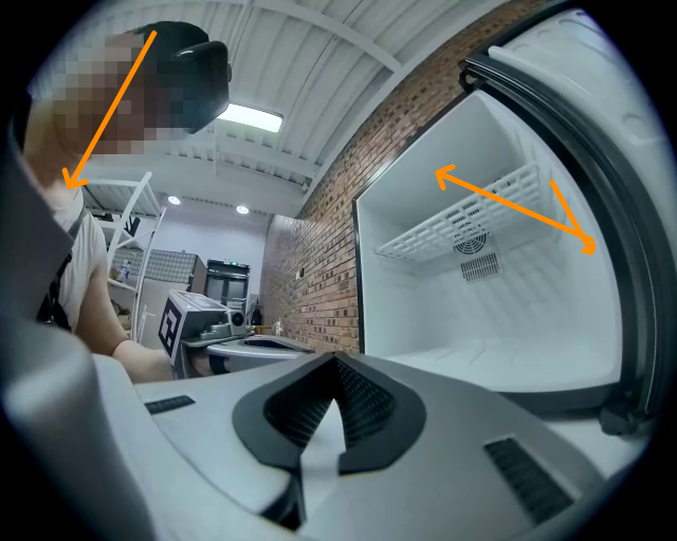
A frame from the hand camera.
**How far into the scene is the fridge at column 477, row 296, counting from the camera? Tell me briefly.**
I'd estimate 28.5 centimeters.

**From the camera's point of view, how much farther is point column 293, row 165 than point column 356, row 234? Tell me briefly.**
Roughly 138.4 centimeters.

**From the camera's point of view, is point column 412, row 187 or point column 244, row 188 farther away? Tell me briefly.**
Point column 244, row 188 is further.

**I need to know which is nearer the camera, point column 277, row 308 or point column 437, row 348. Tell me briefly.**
Pretty sure it's point column 437, row 348.

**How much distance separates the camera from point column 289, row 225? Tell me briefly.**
Maybe 262.1 centimeters.

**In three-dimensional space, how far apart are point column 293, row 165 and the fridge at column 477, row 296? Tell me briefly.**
That's roughly 219.5 centimeters.

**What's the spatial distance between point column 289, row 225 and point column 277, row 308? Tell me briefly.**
About 143.6 centimeters apart.

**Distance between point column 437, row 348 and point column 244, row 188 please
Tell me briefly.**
Around 251.4 centimeters, point to point.

